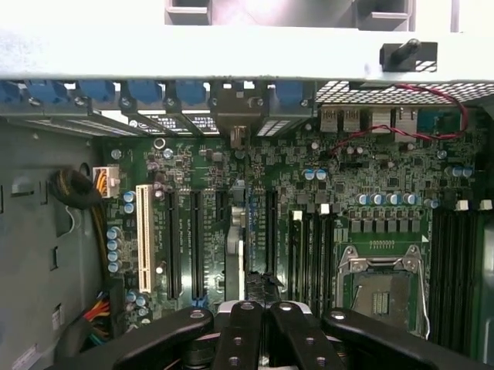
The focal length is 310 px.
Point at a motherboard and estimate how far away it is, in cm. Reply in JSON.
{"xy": [336, 223], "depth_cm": 25.6}
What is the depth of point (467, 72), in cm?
10.1
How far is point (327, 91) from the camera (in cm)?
17.9
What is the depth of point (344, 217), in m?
0.256
